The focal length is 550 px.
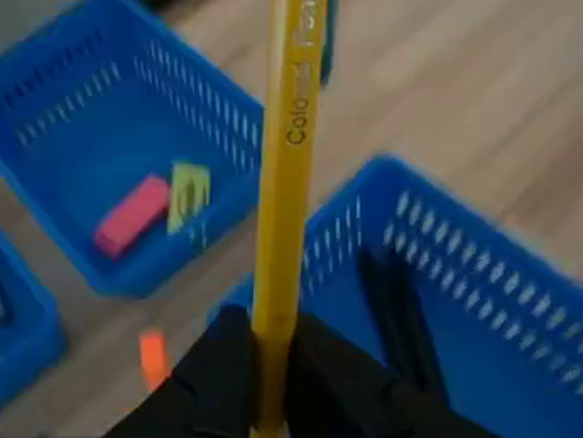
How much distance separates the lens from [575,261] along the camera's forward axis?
28.7 cm

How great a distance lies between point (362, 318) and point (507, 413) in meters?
0.074

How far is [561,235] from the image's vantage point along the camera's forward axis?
0.294 metres

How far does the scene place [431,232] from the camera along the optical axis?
0.254 m

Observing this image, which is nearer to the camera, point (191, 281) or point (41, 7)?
point (191, 281)

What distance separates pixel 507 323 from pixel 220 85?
0.173 metres

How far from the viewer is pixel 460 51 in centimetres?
35.1

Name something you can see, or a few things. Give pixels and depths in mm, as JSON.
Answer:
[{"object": "dark pen", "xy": [404, 322], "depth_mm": 259}, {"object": "yellow eraser", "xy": [190, 188], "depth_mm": 293}, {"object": "pink eraser", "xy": [130, 215], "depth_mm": 287}]

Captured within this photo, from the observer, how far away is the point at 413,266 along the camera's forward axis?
0.277 metres

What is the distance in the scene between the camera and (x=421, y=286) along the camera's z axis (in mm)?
275

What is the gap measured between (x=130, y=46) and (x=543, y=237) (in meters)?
0.249

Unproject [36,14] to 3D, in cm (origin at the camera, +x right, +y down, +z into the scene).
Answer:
(-75.8, -60.8, 156.2)

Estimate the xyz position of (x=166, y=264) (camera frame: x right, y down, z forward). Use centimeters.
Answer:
(-5.9, 2.2, 25.3)

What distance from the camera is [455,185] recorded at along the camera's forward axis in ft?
1.009

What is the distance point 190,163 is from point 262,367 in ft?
0.756

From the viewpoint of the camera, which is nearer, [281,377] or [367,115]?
[281,377]

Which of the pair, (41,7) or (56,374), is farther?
(41,7)

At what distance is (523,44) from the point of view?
1.155 ft
